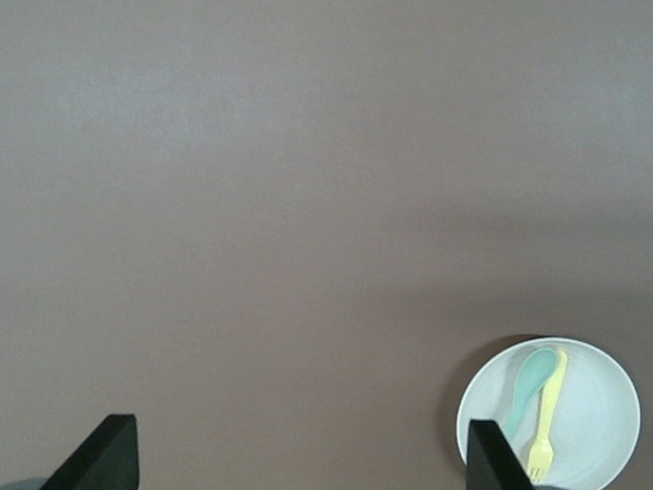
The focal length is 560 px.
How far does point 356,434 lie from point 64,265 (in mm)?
373

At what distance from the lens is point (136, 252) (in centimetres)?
60.7

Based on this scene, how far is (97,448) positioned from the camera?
0.429 ft

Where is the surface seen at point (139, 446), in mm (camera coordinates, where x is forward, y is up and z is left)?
(641, -229, 213)

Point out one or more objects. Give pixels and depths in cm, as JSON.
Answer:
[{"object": "fork", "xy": [547, 414], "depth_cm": 60.2}, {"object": "plate", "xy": [601, 414], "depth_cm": 60.9}]

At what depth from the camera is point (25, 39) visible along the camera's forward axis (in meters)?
0.576

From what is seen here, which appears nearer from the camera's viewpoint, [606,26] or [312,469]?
[606,26]

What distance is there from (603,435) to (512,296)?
187 mm

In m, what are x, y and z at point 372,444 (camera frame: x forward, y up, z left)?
(0.631, -0.226, -0.052)

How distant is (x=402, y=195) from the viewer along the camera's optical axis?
588 mm

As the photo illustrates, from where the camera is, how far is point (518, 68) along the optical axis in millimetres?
563

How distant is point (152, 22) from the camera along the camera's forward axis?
56.9cm

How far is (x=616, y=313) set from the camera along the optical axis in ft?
1.967

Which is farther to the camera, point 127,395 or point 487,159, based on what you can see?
point 127,395

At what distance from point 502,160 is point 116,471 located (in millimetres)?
519

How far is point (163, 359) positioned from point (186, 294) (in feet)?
0.261

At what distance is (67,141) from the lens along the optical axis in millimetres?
591

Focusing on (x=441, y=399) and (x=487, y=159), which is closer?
(x=487, y=159)
